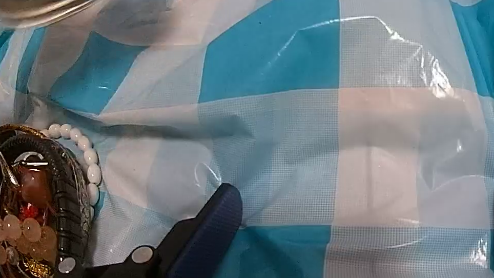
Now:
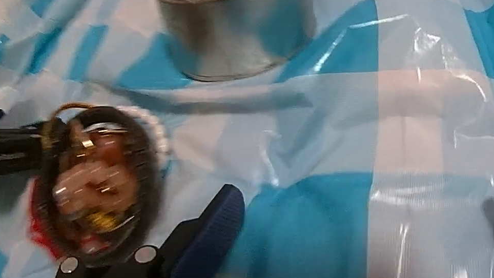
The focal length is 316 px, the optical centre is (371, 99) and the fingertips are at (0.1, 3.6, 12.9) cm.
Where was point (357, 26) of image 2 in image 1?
[313, 27]
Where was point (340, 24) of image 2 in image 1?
[292, 24]
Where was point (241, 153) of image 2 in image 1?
[175, 189]
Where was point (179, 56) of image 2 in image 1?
[114, 64]
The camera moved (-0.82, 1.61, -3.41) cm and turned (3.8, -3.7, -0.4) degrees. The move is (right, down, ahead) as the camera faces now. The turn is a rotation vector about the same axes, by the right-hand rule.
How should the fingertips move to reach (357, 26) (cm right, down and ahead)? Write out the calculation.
Match in image 1: (313, 27)
Lens distortion: too large to triangulate
Depth ≈ 16.1 cm
Right of the camera = (x - centre x) * depth / focal length = (357 - 371) * 16.1 / 316 = -0.7 cm
Down from the camera = (y - centre y) * depth / focal length = (26 - 99) * 16.1 / 316 = -3.7 cm
From the fingertips = (right, down, depth) - fingertips = (-0.7, -3.7, 16.1) - (0.1, 3.6, 12.9) = (-0.8, -7.3, 3.2) cm
Would closing now pinch that exact spot? no
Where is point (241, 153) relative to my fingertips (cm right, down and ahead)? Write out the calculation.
Match in image 1: (175, 189)
Lens distortion: too large to triangulate
Depth ≈ 14.0 cm
Right of the camera ≈ -6.2 cm
Down from the camera ≈ 2.6 cm
From the fingertips = (right, down, depth) - fingertips = (-6.2, 2.6, 14.0) - (0.1, 3.6, 12.9) = (-6.3, -1.0, 1.1) cm
Would closing now pinch that exact spot? no
